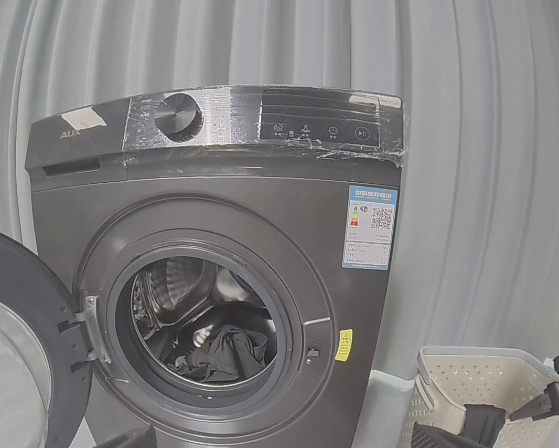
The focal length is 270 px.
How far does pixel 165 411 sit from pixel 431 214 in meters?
1.02

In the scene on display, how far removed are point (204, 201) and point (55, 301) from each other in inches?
11.35

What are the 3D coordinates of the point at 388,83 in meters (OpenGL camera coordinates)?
(0.359, 0.487, -0.870)

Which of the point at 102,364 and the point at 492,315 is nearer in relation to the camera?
the point at 102,364

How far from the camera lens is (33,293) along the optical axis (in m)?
0.32

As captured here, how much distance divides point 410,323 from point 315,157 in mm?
909

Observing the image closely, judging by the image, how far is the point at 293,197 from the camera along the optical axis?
0.37 metres

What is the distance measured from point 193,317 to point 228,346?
188 millimetres

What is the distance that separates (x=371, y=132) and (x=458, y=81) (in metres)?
0.82

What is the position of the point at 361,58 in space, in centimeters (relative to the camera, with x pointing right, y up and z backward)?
(27.6, 58.7, -89.3)

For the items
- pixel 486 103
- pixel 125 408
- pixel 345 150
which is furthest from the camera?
pixel 486 103

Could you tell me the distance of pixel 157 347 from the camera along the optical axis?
1.855 ft

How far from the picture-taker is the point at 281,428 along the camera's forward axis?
407 mm

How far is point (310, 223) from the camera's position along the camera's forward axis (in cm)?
36.9

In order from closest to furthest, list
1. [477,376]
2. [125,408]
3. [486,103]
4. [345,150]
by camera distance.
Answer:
1. [345,150]
2. [125,408]
3. [477,376]
4. [486,103]

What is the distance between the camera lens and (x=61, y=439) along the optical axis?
0.30m

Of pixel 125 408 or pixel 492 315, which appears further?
pixel 492 315

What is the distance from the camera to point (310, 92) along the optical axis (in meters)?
0.36

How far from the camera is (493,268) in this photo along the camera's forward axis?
0.92m

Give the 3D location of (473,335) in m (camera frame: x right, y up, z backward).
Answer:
(0.842, -0.435, -0.942)

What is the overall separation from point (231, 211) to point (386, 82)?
31.66 inches

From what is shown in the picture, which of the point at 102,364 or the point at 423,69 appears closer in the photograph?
the point at 102,364

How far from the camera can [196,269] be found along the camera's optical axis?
0.69 m
